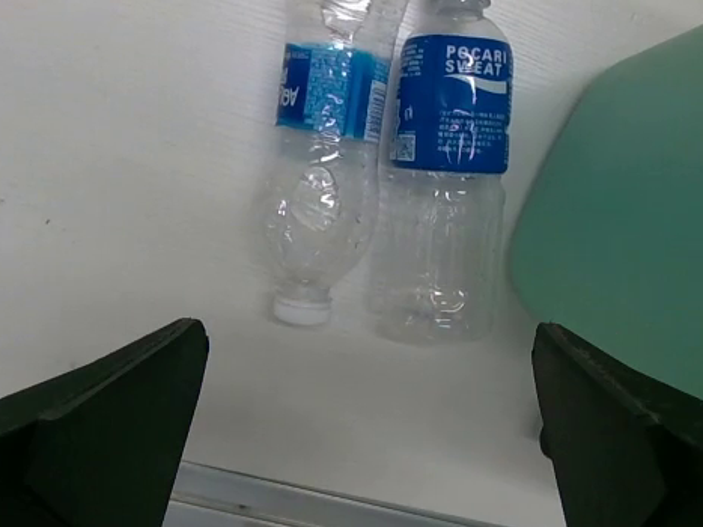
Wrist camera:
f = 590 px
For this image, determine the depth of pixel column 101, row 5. 13.2in
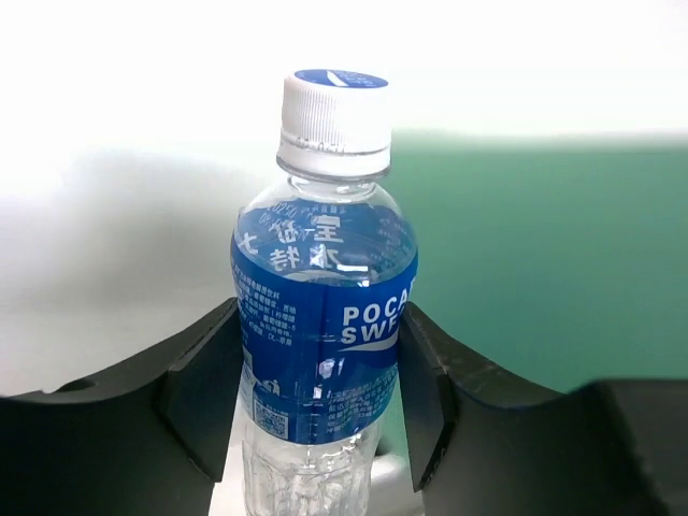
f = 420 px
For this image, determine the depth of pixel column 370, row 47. 11.8in
